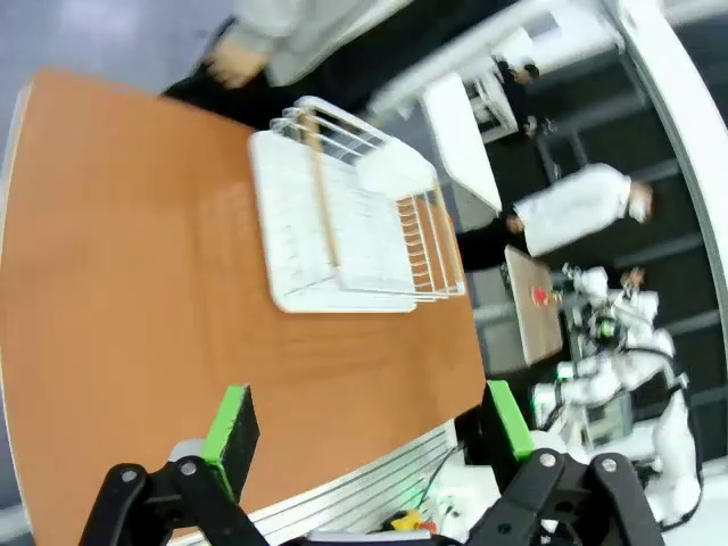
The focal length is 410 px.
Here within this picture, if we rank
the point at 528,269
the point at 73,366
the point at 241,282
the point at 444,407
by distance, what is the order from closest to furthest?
the point at 73,366 < the point at 241,282 < the point at 444,407 < the point at 528,269

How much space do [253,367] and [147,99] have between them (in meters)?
0.407

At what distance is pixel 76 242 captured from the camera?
1.229ft

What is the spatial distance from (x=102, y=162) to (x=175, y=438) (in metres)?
0.340

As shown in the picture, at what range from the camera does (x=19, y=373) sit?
0.289 meters

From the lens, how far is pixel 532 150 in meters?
4.481

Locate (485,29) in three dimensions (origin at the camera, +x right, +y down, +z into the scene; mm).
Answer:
(219, -450, 627)

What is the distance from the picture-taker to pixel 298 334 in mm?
624

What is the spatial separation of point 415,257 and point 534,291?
1.544 metres

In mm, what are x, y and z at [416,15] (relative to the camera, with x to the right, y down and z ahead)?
(93, -460, 615)

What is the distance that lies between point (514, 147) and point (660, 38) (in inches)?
91.52

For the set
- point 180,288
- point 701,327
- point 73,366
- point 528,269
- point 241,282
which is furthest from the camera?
point 701,327

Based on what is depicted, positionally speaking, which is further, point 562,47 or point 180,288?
point 562,47

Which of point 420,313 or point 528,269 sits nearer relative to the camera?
point 420,313

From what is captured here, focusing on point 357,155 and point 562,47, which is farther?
point 562,47

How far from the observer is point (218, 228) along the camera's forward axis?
550mm

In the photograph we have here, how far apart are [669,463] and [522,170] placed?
176.94 inches

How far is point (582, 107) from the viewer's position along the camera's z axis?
4.035 metres

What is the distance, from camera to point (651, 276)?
12.543ft

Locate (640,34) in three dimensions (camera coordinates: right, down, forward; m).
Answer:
(3.077, -2.710, 3.244)

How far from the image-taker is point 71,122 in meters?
0.388

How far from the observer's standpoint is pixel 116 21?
1.234 metres

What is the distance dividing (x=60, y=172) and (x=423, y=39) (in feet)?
2.044
